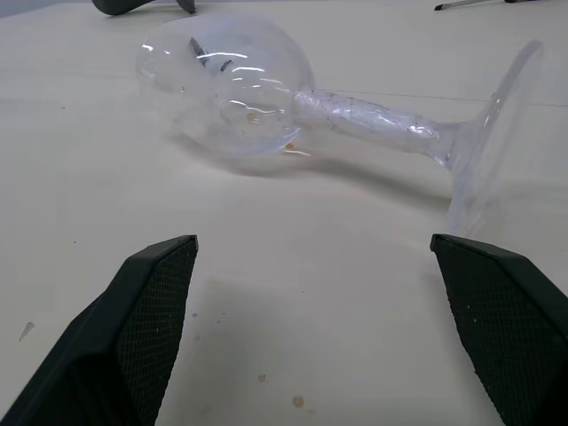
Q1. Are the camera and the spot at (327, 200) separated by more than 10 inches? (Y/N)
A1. N.

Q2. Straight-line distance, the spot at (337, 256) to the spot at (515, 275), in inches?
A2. 3.1

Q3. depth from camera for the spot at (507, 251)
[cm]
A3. 7.8

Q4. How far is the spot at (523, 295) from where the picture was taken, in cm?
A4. 6.5

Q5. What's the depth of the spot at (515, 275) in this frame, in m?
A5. 0.069

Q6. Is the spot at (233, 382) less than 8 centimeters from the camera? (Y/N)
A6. N.

